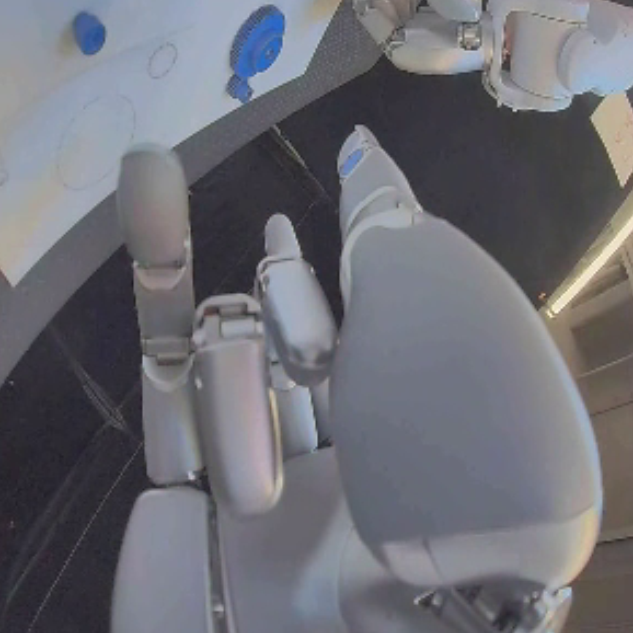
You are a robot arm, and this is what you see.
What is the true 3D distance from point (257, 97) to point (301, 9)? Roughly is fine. ~111 millimeters
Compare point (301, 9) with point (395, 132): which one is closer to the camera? point (301, 9)
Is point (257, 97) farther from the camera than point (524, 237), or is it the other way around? point (524, 237)
